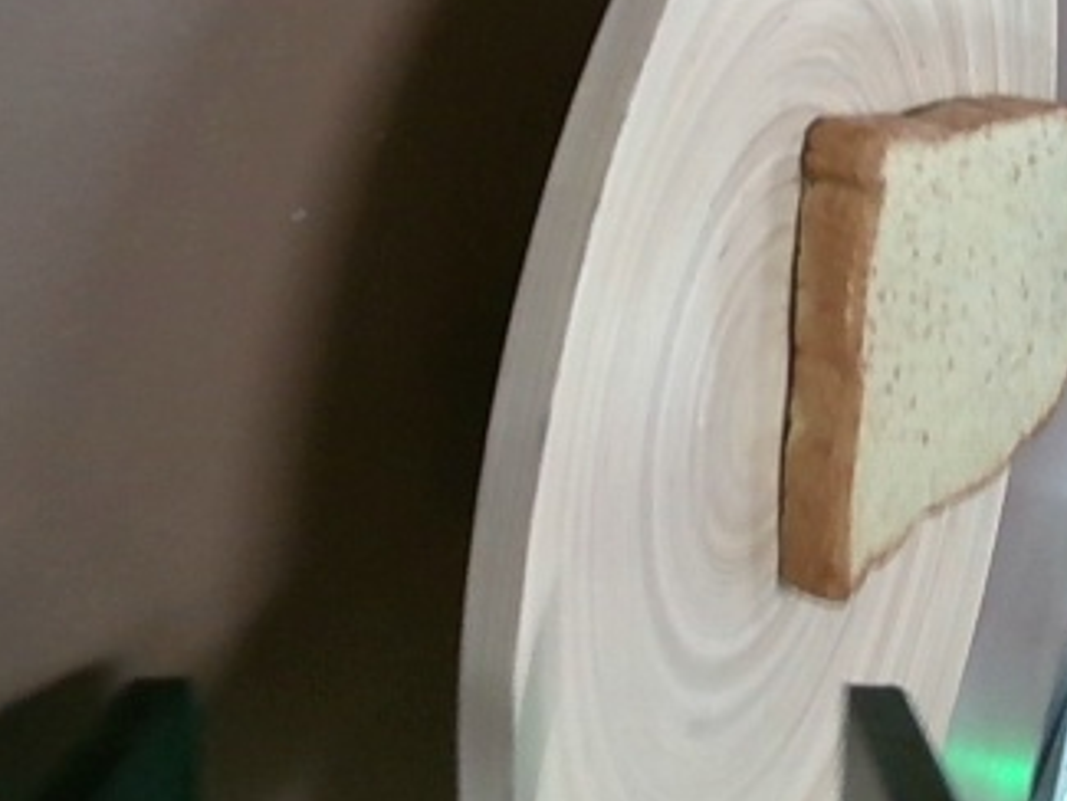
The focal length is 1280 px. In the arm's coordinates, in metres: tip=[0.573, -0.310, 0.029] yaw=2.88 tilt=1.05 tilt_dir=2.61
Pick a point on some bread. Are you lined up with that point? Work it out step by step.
Bread: at (953, 215)
Going straight down, the gripper lands at: (314, 644)
Error right in the image ≈ 0.187 m
Error up in the image ≈ 0.018 m
Image right, in the arm's axes = (cos(yaw), sin(yaw)) = (cos(2.88), sin(2.88)) = (-0.966, 0.259)
Image up, in the arm's axes = (-sin(yaw), cos(yaw)) = (-0.259, -0.966)
Move = error right × image right + error up × image up = 0.187 × (-0.966, 0.259) + 0.018 × (-0.259, -0.966) = (-0.185, 0.031) m
Target = tip + move = (0.573, -0.310) + (-0.185, 0.031) = (0.388, -0.279) m
Length of the move = √((-0.185)² + 0.031²) = 0.188 m
Lined up (within 0.02 m)? 0.188 ≥ 0.02, so no
